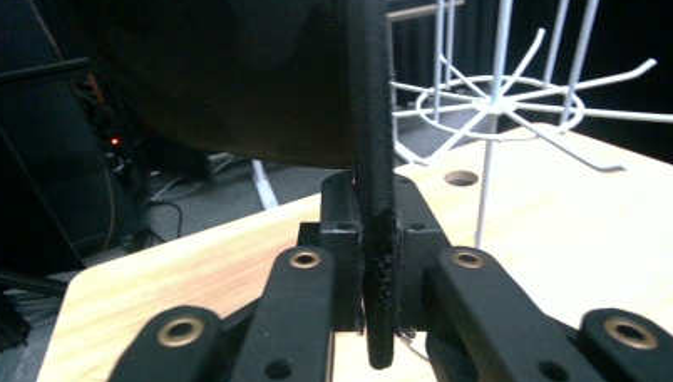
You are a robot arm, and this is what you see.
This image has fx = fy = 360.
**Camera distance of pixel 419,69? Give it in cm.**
approximately 224.6 cm

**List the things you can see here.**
Black gripper, dark held object, white wire rack, wooden table, cables, grey floor.

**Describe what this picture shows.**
A black gripper holds a dark object with a straight edge above a light wooden table, where a white wire rack with curved hooks stands.

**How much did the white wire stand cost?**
The photo can't show what the stand cost.

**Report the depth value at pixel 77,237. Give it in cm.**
approximately 136.4 cm

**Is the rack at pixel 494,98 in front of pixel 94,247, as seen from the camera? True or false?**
true

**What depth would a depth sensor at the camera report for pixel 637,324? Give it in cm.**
approximately 5.7 cm

